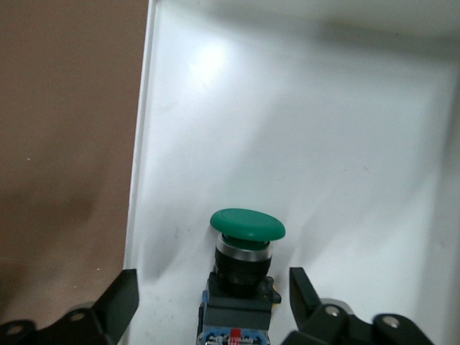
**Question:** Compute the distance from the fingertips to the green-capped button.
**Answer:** 3.4cm

